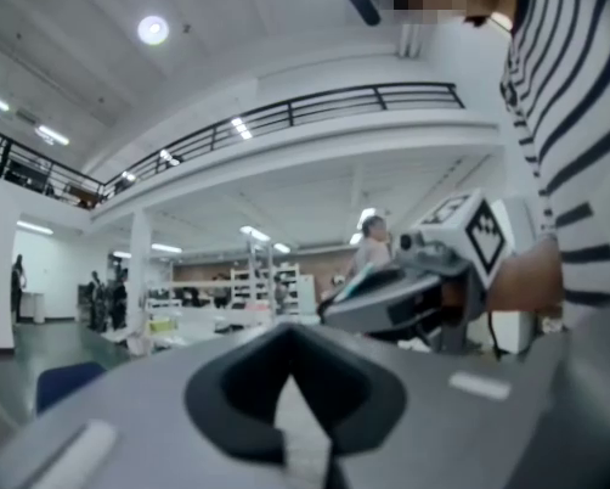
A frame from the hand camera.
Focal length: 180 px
Measured from the camera, the point at (275, 105) is 2.18 m away.
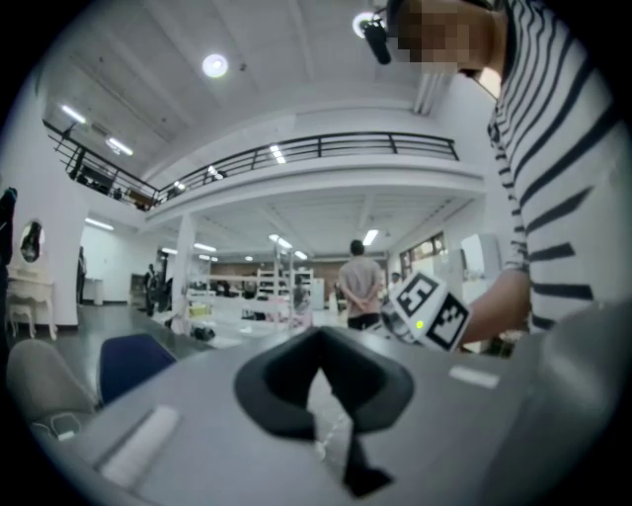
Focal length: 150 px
Measured from the camera, the point at (214, 145) is 3.95 m away.
